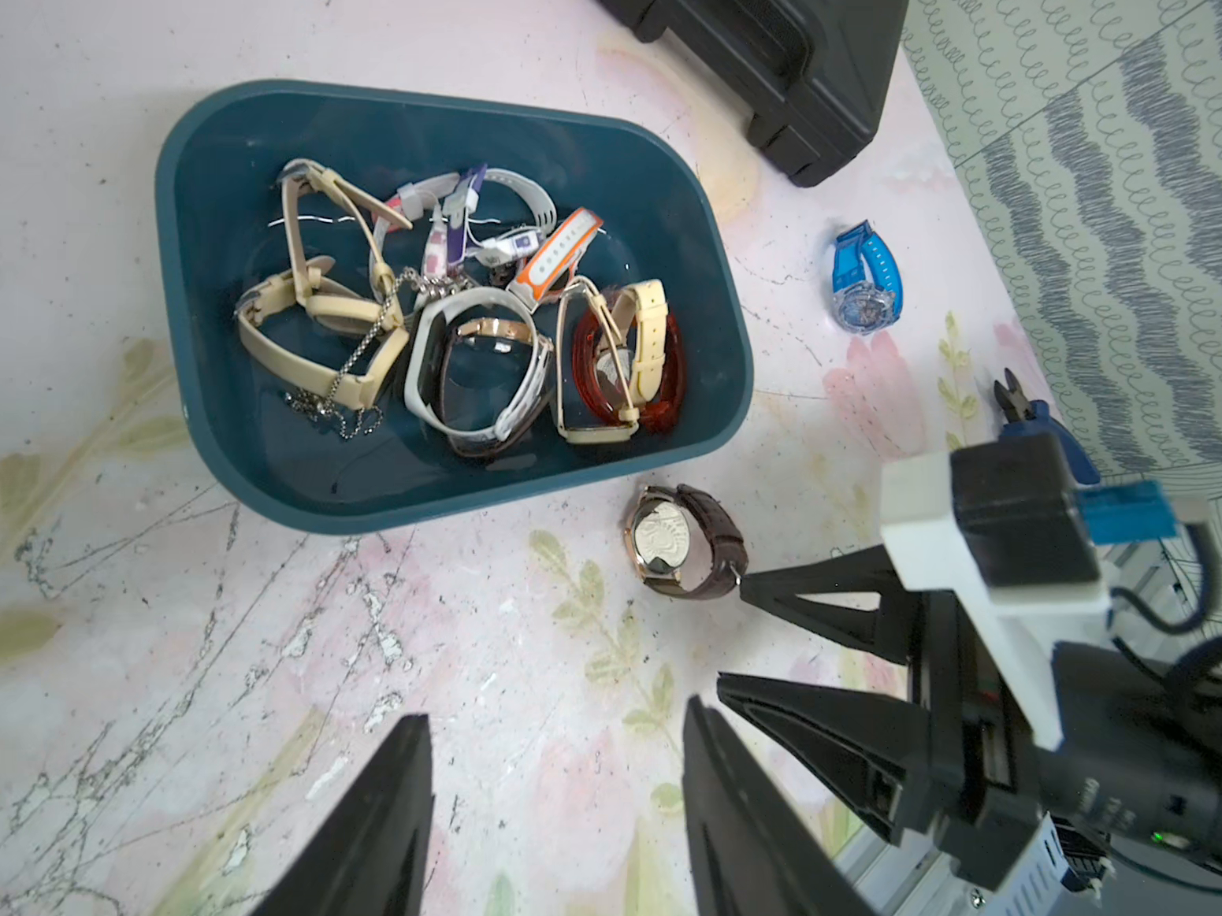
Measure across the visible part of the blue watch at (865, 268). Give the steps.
True size ≈ 8.5 cm
Opposite edges: (864, 220), (868, 334)
Size in the image = √((868 - 864)² + (334 - 220)²) = 114 px
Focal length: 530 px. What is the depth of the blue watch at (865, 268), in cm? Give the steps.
Distance from the camera = focal length × true size / size in the image = 530 × 8.5 / 114 = 39.5 cm
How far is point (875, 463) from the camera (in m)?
0.391
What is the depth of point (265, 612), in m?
0.219
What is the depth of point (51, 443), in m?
0.202
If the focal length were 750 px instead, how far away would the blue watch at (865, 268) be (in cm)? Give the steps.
Distance from the camera = focal length × true size / size in the image = 750 × 8.5 / 114 = 55.9 cm
